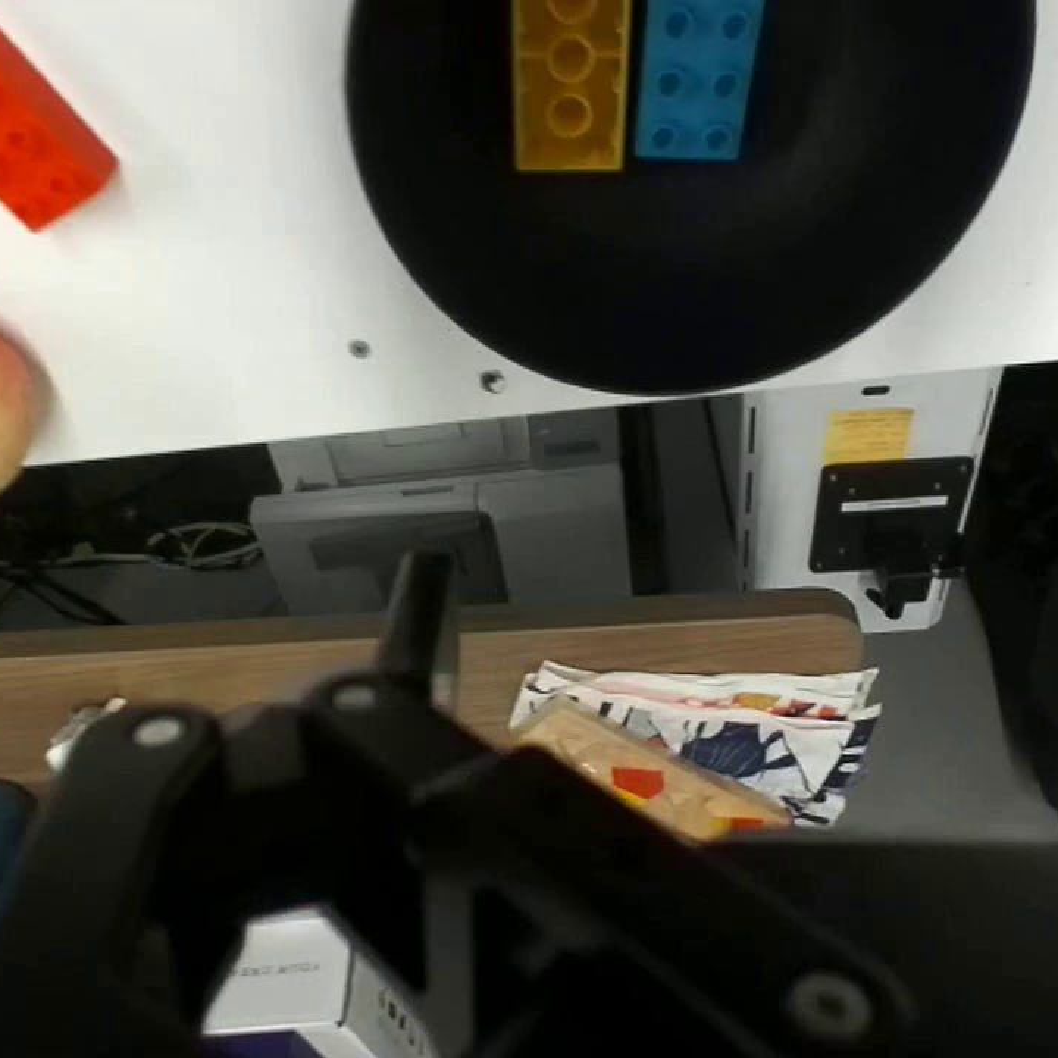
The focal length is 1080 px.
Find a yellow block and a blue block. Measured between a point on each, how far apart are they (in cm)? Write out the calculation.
Yellow block: pixel (585, 93), depth: about 32.2 cm
Blue block: pixel (670, 115), depth: about 32.9 cm
Gap in the image plane: about 2.7 cm
Depth gap = 32.9 - 32.2 = 0.7 cm
Distance = sqrt(gap in the image plane^2 + depth gap^2) = sqrt(2.7^2 + 0.7^2) = 2.8 cm
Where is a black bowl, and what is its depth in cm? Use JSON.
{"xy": [664, 276], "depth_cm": 34.5}
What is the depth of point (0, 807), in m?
0.735
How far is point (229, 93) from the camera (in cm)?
33.5
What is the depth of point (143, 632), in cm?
66.7
